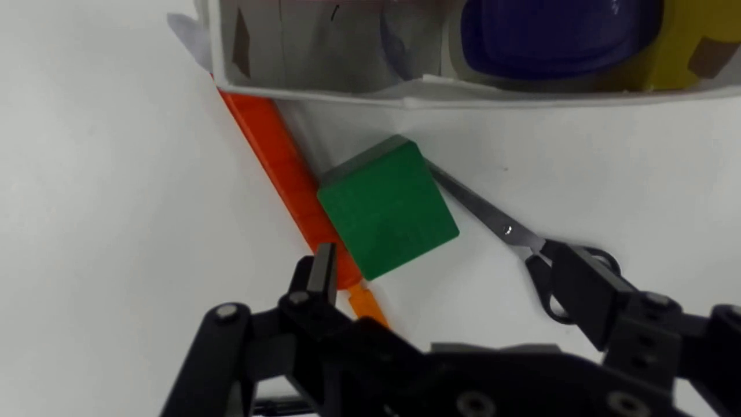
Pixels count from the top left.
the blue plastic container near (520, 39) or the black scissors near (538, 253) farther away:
black scissors
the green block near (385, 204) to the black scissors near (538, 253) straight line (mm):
114
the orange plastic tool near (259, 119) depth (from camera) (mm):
199
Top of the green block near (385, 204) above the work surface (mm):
49
